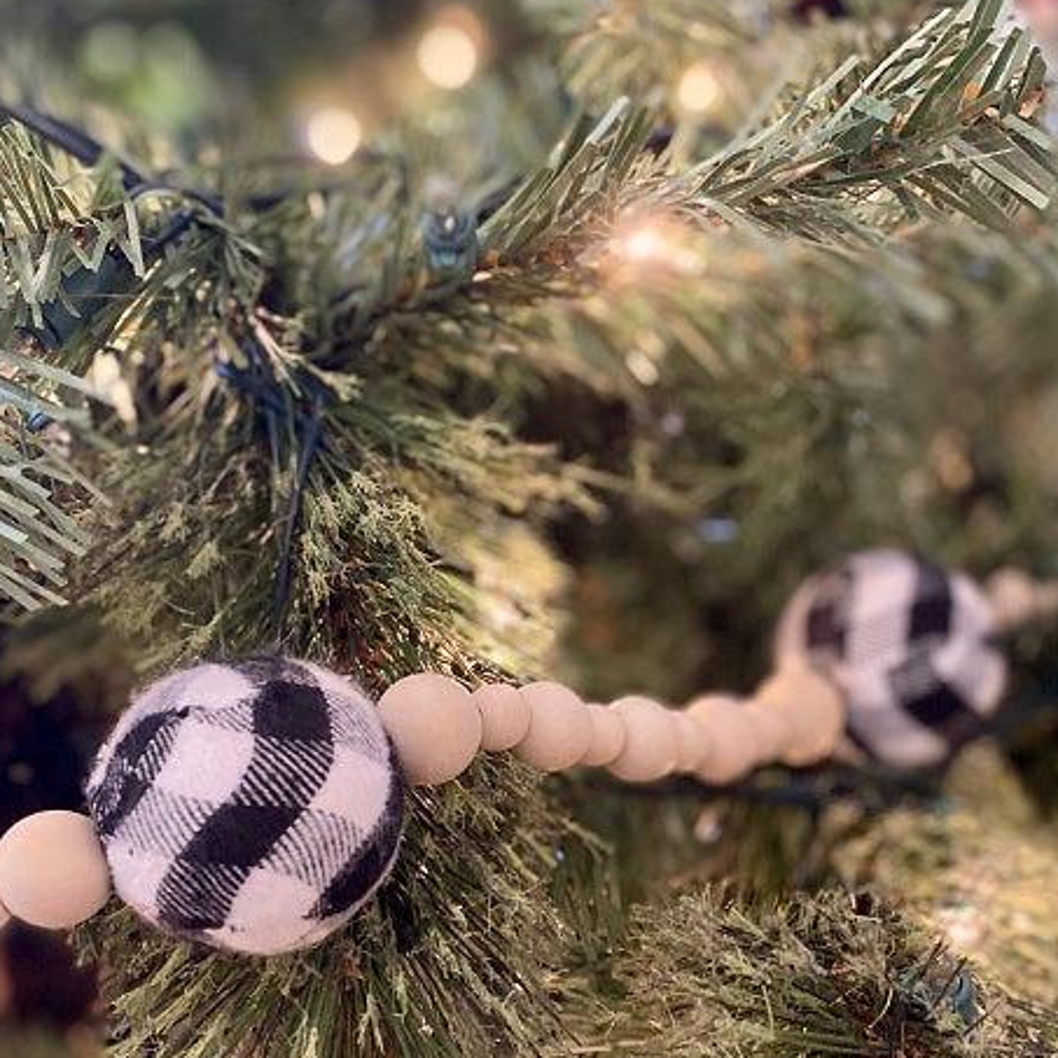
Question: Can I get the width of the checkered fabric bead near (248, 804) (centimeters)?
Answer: I'd put it at 4.5 cm.

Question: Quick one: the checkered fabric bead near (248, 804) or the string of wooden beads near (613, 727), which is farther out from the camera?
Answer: The string of wooden beads is further away.

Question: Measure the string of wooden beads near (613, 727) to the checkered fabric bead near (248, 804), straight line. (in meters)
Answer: Approximately 0.075 m.

